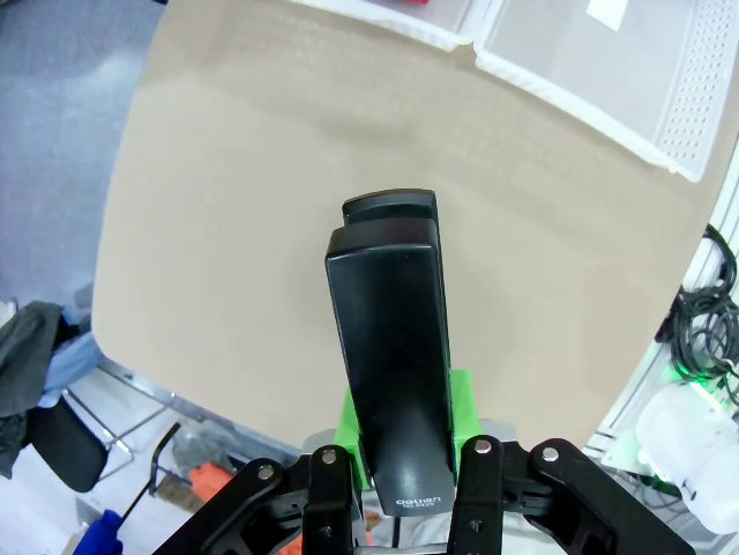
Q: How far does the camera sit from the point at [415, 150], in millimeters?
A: I'd estimate 346 millimeters.
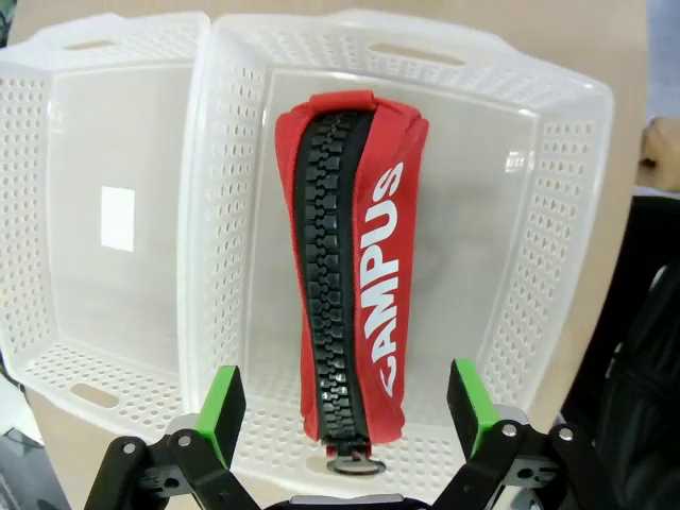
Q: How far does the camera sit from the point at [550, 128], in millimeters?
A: I'd estimate 212 millimeters.
